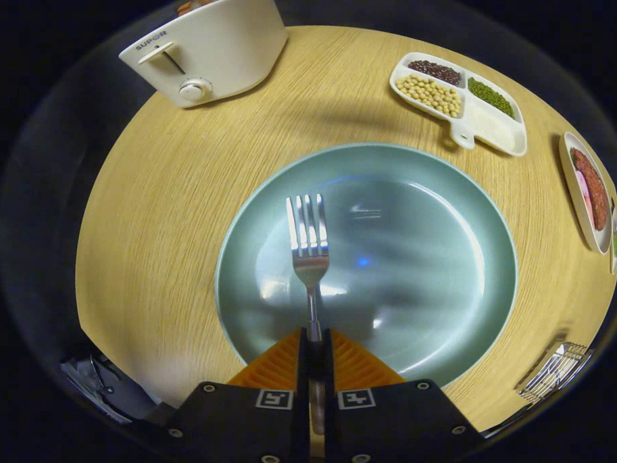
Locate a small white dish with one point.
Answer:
[588,192]

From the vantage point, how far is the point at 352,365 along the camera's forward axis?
88 mm

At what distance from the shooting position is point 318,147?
172mm

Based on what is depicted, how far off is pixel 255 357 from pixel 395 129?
0.237 metres

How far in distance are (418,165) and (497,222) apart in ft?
0.242

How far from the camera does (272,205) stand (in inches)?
5.72

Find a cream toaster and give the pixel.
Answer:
[209, 50]

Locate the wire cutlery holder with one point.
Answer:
(554, 371)

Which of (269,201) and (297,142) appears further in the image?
(297,142)

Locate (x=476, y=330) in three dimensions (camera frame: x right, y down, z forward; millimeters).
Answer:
(127, 85, 115)

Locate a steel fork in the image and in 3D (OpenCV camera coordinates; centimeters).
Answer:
[308,242], at (0.0, 0.8, 13.8)

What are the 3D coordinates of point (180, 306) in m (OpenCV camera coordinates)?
(-0.115, 0.075, 0.163)

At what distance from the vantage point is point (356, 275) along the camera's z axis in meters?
0.146

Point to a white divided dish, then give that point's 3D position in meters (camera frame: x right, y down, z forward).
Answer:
[459, 101], at (0.155, -0.161, 0.149)

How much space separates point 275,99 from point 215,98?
2.56 inches

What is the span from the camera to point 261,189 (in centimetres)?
13.6

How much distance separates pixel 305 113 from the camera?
0.597 ft

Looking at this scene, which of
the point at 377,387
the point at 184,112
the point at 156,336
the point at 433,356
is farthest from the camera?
the point at 184,112

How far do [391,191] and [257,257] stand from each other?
0.353 ft

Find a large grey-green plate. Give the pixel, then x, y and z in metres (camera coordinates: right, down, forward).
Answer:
[453,259], at (0.104, 0.022, 0.135)

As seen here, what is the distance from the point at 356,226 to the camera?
15.1 cm

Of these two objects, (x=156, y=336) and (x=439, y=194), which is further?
(x=156, y=336)

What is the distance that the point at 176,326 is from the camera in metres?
0.160
